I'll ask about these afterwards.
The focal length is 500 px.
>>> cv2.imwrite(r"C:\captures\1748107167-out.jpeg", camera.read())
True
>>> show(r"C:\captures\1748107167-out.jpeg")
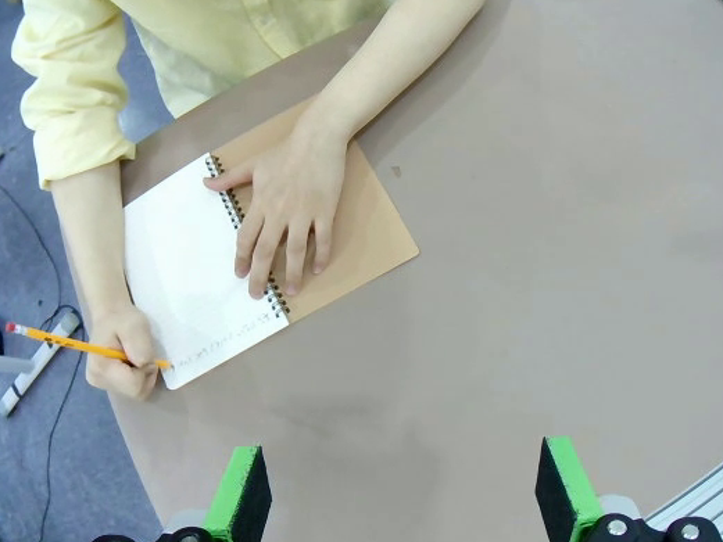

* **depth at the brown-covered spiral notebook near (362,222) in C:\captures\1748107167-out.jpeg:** 48 centimetres
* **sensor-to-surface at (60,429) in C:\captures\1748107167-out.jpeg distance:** 147 centimetres
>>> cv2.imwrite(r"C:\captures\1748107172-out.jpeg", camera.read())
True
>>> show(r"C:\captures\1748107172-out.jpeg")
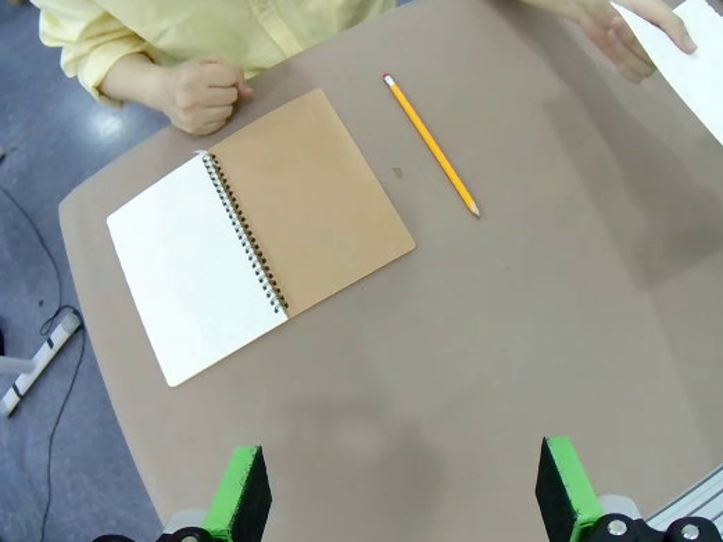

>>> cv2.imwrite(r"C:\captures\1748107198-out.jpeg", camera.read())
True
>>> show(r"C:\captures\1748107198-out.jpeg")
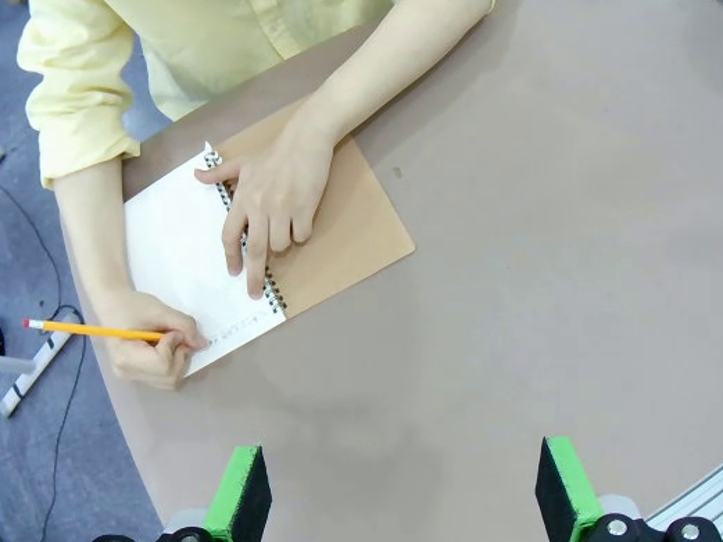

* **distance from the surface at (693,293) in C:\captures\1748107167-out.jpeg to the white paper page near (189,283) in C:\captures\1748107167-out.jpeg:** 50 centimetres
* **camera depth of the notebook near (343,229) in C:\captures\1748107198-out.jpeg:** 48 centimetres
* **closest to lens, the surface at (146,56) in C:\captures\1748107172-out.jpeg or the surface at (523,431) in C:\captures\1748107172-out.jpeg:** The surface at (523,431) in C:\captures\1748107172-out.jpeg
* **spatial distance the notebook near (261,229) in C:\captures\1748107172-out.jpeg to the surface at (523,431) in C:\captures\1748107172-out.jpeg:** 31 centimetres
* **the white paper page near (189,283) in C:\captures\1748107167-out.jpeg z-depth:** 49 centimetres
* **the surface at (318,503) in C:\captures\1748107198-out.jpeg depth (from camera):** 43 centimetres
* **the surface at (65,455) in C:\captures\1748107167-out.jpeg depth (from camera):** 145 centimetres
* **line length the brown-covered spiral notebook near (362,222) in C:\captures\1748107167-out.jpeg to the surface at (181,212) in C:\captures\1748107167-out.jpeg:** 20 centimetres
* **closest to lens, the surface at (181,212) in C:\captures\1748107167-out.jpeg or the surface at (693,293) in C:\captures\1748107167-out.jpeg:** The surface at (693,293) in C:\captures\1748107167-out.jpeg
